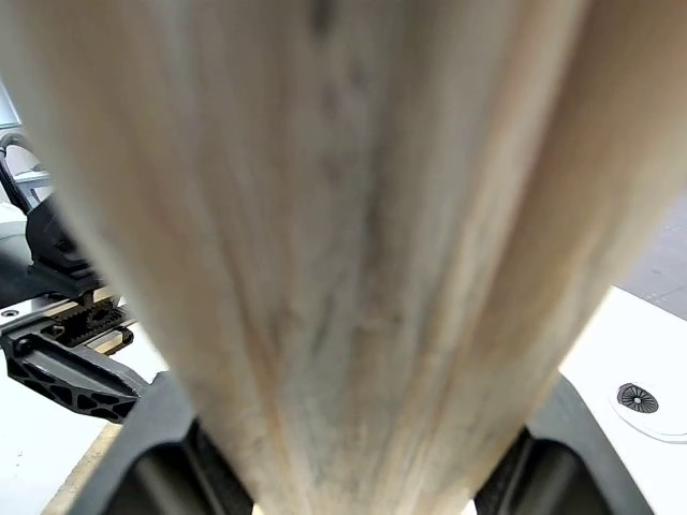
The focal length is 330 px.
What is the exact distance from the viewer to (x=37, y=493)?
0.722 ft

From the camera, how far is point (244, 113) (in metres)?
0.042

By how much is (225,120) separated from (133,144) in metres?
0.014

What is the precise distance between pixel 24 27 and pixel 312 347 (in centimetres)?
6.8

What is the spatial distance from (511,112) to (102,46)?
0.056 m

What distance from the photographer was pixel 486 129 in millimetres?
40

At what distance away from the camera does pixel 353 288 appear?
0.149 feet

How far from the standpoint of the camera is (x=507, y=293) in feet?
0.145

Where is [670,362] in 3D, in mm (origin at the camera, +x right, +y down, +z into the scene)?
(240, 67, 245)

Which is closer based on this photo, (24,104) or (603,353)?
(24,104)

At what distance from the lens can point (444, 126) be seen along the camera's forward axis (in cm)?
4.0

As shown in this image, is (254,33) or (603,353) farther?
(603,353)

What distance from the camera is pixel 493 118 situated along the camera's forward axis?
4.0 cm

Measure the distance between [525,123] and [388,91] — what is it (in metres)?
0.017

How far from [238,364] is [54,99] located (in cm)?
4.9

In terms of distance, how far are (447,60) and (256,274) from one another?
37mm

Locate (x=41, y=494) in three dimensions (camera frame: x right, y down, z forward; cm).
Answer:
(-21.6, 15.2, 21.9)

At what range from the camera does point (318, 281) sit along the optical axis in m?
0.045

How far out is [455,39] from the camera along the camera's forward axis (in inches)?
1.58

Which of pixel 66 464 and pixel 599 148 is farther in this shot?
pixel 66 464

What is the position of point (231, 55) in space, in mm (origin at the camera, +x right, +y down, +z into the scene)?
(-16, -28, 41)
